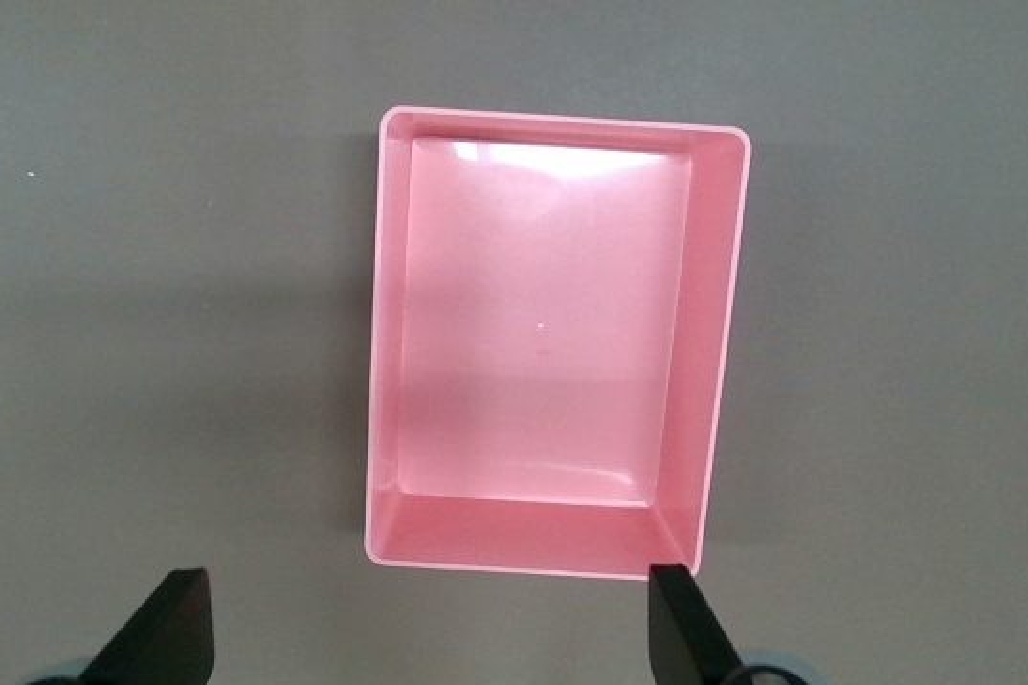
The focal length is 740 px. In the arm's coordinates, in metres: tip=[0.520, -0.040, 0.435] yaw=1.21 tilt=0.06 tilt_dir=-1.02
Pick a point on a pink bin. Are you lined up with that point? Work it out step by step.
Pink bin: pixel (558, 253)
Going straight down, the gripper lands at: (480, 295)
Error right in the picture ≈ 0.062 m
Error up in the picture ≈ 0.033 m
Picture right, in the arm's axes = (cos(yaw), sin(yaw)) = (cos(1.21), sin(1.21)) = (0.353, 0.936)
Picture up, in the arm's axes = (-sin(yaw), cos(yaw)) = (-0.936, 0.353)
Move = error right × picture right + error up × picture up = 0.062 × (0.353, 0.936) + 0.033 × (-0.936, 0.353) = (-0.009, 0.070) m
New position = tip + move = (0.520, -0.040) + (-0.009, 0.070) = (0.511, 0.030) m
Distance to move = √((-0.009)² + 0.070²) = 0.071 m
Lined up (within 0.02 m)? 0.071 ≥ 0.02, so no
